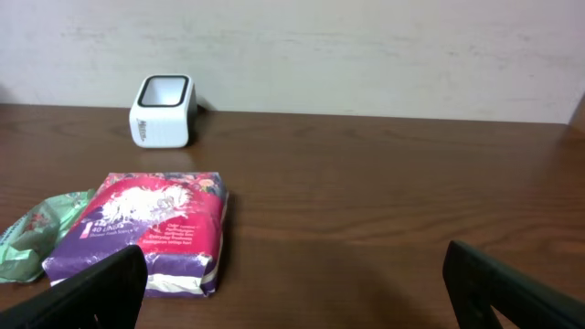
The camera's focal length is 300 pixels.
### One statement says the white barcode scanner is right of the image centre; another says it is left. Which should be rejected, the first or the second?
the first

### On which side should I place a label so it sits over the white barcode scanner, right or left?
left

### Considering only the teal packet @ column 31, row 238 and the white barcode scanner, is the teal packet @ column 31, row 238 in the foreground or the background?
the foreground

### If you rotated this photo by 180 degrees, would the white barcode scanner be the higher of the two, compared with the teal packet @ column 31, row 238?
no

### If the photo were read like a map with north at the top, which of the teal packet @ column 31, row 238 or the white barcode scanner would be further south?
the teal packet

